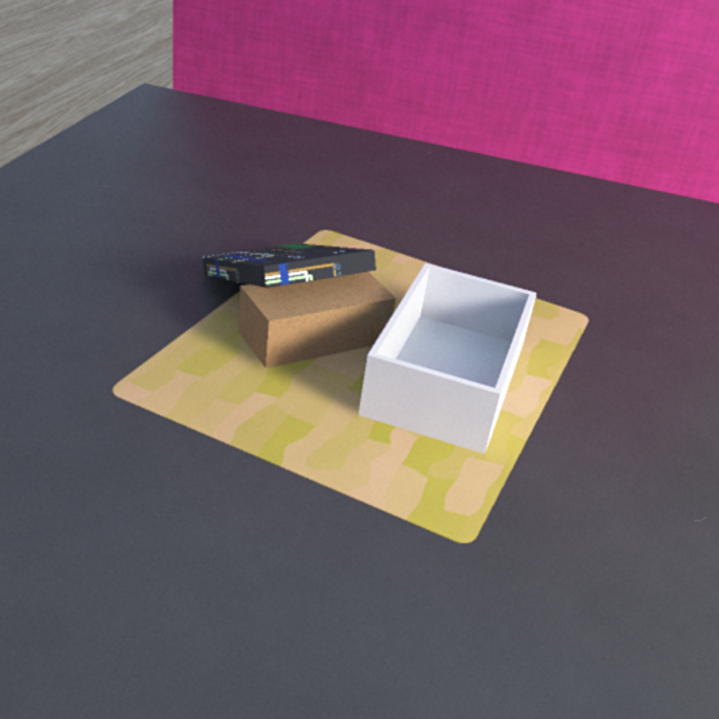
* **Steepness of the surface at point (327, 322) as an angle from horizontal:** 90°
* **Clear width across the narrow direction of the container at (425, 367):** 6.7 cm
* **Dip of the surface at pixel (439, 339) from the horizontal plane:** 0°
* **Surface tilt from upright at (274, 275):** 25°
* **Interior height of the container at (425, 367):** 3.8 cm
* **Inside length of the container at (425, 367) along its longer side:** 11.4 cm
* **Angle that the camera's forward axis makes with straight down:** 56°
